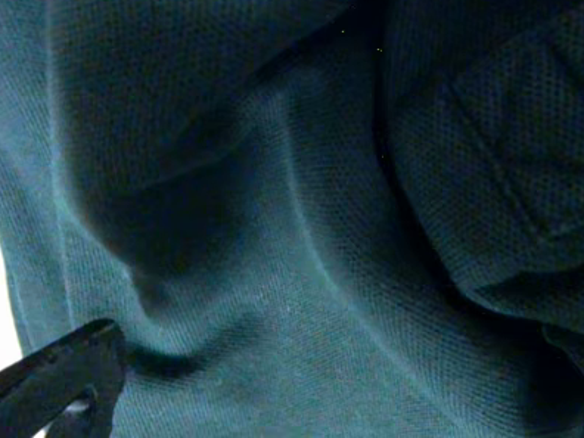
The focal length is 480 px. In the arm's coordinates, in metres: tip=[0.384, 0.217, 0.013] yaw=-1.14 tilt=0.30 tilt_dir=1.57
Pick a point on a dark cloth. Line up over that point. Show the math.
Dark cloth: pixel (359, 130)
Spot straight below the gripper: (371, 284)
Error right in the picture: about 0.002 m
Error up in the picture: about 0.043 m
Picture right, in the arm's axes = (cos(yaw), sin(yaw)) = (cos(-1.14), sin(-1.14)) = (0.418, -0.909)
Picture up, in the arm's axes = (-sin(yaw), cos(yaw)) = (0.909, 0.418)
Move = error right * picture right + error up * picture up = 0.002 * (0.418, -0.909) + 0.043 * (0.909, 0.418) = (0.040, 0.016) m
Goal = tip + move = (0.384, 0.217) + (0.040, 0.016) = (0.424, 0.233) m
Length of the move = sqrt(0.040^2 + 0.016^2) = 0.043 m
Lined up before moving (within 0.02 m)? 0.043 >= 0.02, so no
